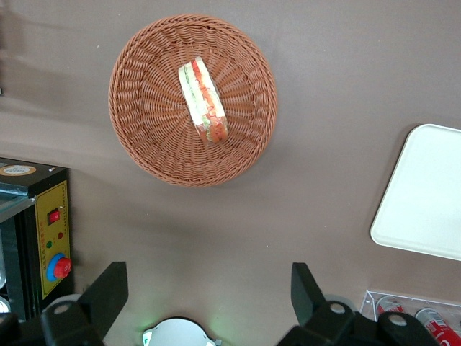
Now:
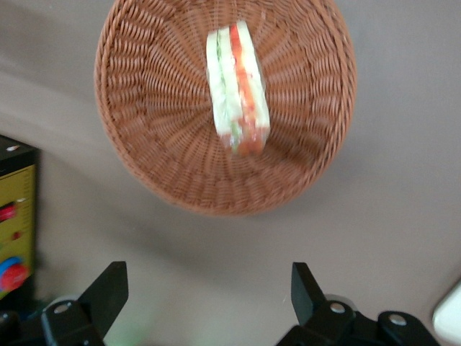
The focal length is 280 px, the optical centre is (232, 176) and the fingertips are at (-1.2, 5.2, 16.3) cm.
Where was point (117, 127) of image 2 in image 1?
[128, 137]
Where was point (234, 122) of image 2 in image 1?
[204, 116]
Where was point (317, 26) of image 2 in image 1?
[244, 52]
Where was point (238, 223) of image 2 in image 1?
[223, 193]
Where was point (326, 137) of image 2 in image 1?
[265, 119]
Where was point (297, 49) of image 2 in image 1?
[236, 67]
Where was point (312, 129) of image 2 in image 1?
[257, 116]
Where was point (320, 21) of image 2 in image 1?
[244, 49]
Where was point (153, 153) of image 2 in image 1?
[154, 153]
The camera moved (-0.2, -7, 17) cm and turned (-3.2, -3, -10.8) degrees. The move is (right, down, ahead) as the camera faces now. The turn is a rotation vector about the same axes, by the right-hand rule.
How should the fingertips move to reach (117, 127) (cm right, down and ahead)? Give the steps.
Match in image 1: (128, 137)
Lens distortion: small
With the camera's turn undone = (128, 137) rotated by (3.2, 3, 10.8) degrees = (154, 104)
Disparity in x = 154 - 117 = 37 px
Pixels from centre = 154 - 232 = -78 px
Depth = (focal length * move right - pixels from centre * move ahead) / disparity = (280 * (-0.2) - (-78) * 17) / 37 = (-56 - (-1326)) / 37 = 1270 / 37 = 34.3 cm
Right of the camera = (x - centre x) * depth / focal length = (117 - 232) * 34.3 / 280 = -14.1 cm
Down from the camera = (y - centre y) * depth / focal length = (127 - 176) * 34.3 / 280 = -6.0 cm
Offset = (right, down, depth) - fingertips = (-14.1, -6.0, 34.3) - (-1.2, 5.2, 16.3) = (-12.9, -11.2, 18.0) cm
Would the fingertips close on that exact spot? no
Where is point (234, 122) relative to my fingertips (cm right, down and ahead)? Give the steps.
Match in image 1: (204, 116)
Lens distortion: small
With the camera's turn undone = (204, 116) rotated by (3.2, 3, 10.8) degrees = (232, 97)
Disparity in y = 97 - 122 = -25 px
Pixels from centre = 97 - 176 = -79 px
Depth = (focal length * move down - pixels from centre * move ahead) / disparity = (280 * (-7) - (-79) * 17) / (-25) = (-1960 - (-1343)) / (-25) = -617 / (-25) = 24.7 cm
Right of the camera = (x - centre x) * depth / focal length = (234 - 232) * 24.7 / 280 = 0.2 cm
Down from the camera = (y - centre y) * depth / focal length = (122 - 176) * 24.7 / 280 = -4.8 cm
Offset = (right, down, depth) - fingertips = (0.2, -4.8, 24.7) - (-1.2, 5.2, 16.3) = (1.4, -10.0, 8.4) cm
Would the fingertips close on that exact spot? no
